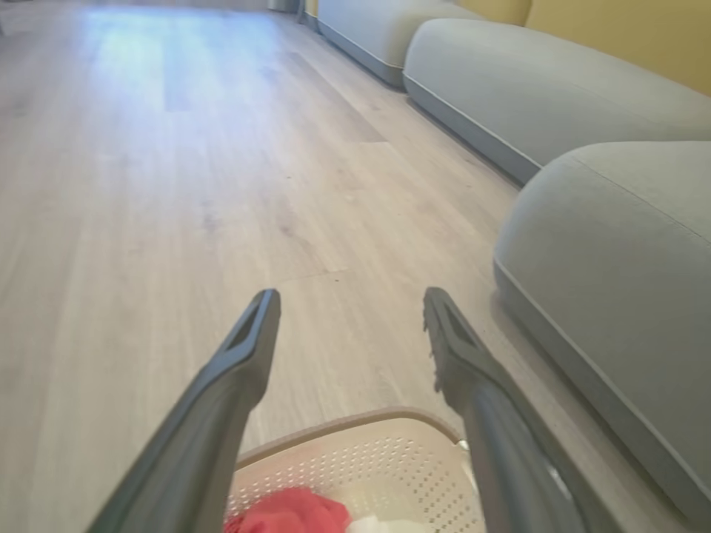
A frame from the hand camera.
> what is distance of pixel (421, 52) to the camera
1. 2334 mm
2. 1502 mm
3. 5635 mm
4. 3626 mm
2
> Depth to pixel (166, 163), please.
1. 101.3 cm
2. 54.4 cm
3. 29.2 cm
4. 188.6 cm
1
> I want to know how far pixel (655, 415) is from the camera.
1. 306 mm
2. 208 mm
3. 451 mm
3
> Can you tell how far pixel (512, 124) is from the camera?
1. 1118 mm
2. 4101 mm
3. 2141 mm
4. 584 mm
1
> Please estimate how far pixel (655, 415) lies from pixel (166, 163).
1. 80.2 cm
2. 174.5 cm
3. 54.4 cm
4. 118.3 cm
4
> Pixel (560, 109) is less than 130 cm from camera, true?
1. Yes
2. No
1
